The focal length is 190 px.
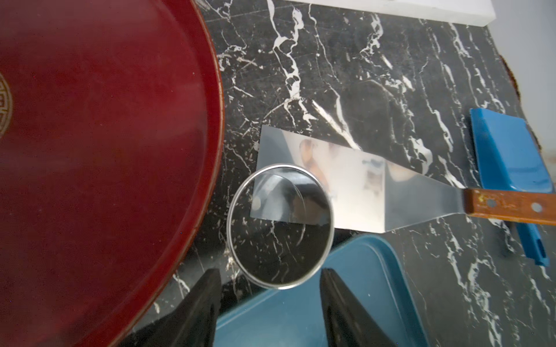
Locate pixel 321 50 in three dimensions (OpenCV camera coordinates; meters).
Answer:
(0.050, -0.113, 0.196)

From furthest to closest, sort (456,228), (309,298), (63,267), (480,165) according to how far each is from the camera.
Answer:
(480,165) → (456,228) → (309,298) → (63,267)

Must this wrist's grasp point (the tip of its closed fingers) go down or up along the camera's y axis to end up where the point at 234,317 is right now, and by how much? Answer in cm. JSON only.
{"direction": "down", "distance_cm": 4.4}

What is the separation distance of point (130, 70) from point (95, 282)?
128 millimetres

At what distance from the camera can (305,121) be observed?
17.8cm

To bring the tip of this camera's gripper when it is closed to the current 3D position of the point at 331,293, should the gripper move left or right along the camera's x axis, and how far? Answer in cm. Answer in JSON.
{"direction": "right", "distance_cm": 2.5}

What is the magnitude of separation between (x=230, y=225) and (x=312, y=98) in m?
0.130

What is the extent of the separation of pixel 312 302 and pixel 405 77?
0.251 metres

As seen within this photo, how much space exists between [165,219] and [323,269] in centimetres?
10.2

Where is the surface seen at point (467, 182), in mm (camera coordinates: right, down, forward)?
(243, 15, 241)

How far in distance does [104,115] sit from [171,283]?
0.111 m

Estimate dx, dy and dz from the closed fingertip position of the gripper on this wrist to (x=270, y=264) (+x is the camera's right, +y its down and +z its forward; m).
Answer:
(-0.001, 0.018, 0.053)

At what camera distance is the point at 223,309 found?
0.134 metres

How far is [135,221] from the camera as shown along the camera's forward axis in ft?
0.404

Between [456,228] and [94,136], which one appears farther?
[456,228]

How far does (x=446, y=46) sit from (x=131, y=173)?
399 millimetres

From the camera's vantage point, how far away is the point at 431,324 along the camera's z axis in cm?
19.1

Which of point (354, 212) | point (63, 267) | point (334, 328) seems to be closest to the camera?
point (334, 328)

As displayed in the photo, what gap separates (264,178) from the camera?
0.513 feet

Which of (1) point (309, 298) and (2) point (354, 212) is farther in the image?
(2) point (354, 212)

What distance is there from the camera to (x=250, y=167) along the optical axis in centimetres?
15.5

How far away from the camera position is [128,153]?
0.127 meters

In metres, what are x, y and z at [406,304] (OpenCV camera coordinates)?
(0.125, 0.118, 0.180)

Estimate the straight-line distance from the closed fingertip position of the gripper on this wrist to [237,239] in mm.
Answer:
55

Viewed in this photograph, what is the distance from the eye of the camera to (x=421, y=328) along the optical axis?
0.176 meters

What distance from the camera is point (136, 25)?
5.48 inches

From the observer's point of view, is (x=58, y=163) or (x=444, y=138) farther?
(x=444, y=138)
